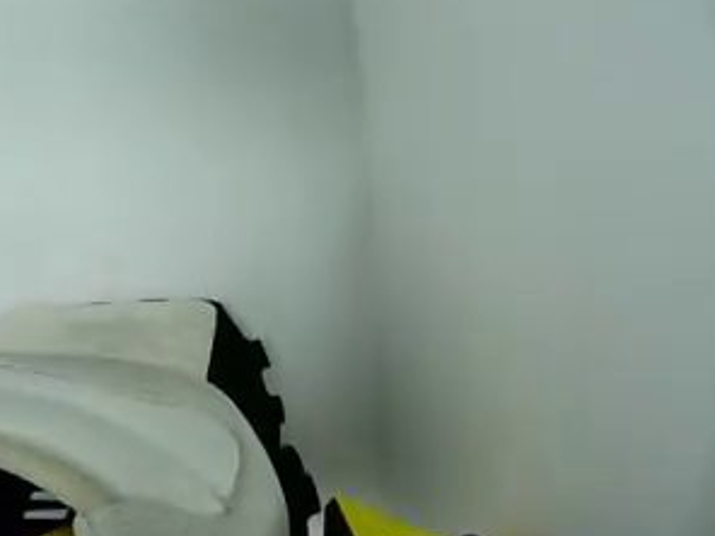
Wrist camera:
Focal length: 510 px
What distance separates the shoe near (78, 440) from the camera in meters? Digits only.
0.068
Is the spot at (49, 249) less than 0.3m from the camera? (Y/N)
Y
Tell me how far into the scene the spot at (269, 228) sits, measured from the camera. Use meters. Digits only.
0.153
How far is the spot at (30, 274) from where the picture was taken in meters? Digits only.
0.134
